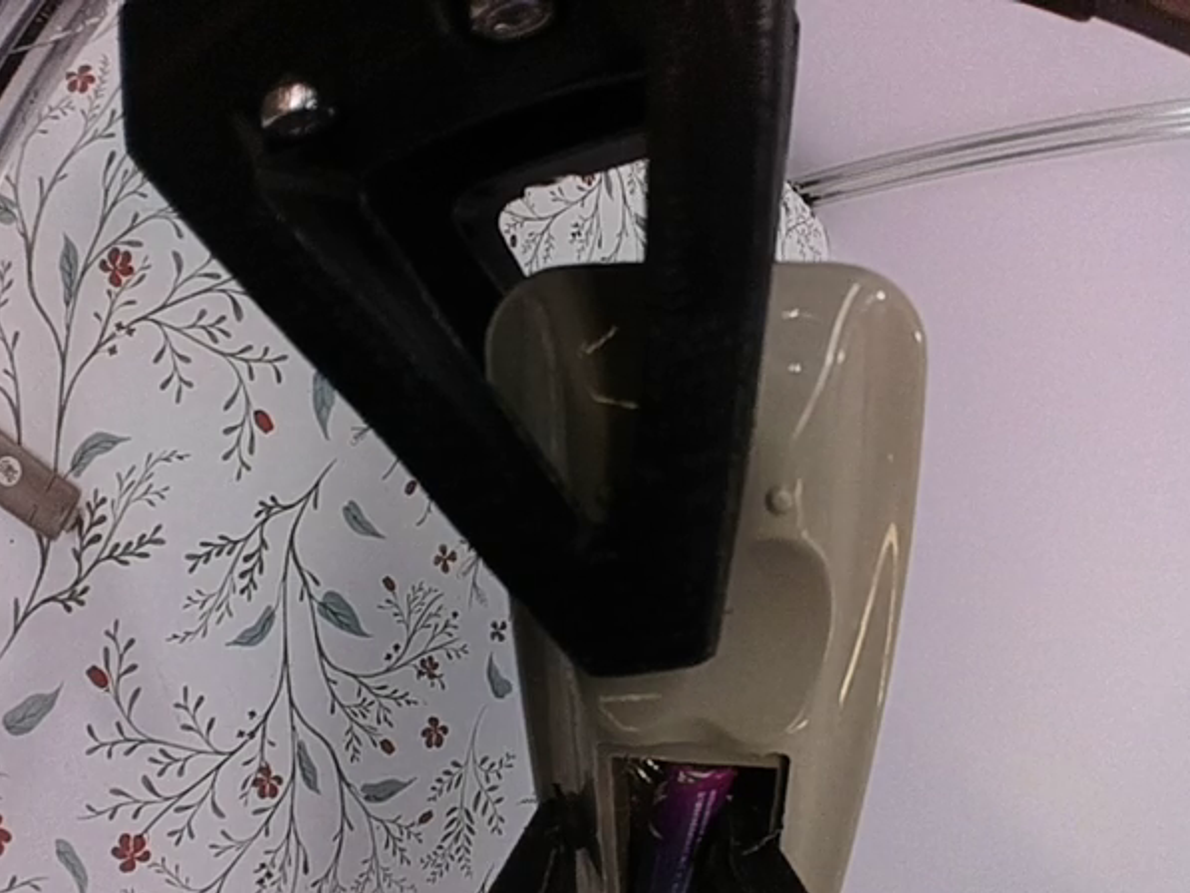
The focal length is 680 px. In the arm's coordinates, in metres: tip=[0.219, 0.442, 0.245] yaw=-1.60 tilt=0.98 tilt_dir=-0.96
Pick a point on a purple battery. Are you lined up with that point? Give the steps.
Purple battery: pixel (690, 798)
Where the gripper would land if lowered straight down: (209, 636)
Error right in the picture ≈ -0.008 m, ignoring height (the point only appears right of the landing spot because of the viewpoint)
Error up in the picture ≈ 0.011 m, ignoring height (the point only appears below the landing spot because of the viewpoint)
Picture right, in the arm's axes = (cos(yaw), sin(yaw)) = (cos(-1.60), sin(-1.60)) = (-0.029, -1.000)
Picture up, in the arm's axes = (-sin(yaw), cos(yaw)) = (1.000, -0.029)
Move = error right · picture right + error up · picture up = -0.008 · (-0.029, -1.000) + 0.011 · (1.000, -0.029) = (0.011, 0.008) m
Goal = tip + move = (0.219, 0.442) + (0.011, 0.008) = (0.230, 0.450) m
Length of the move = √(0.011² + 0.008²) = 0.014 m
Lined up (within 0.02 m)? 0.014 < 0.02, so yes
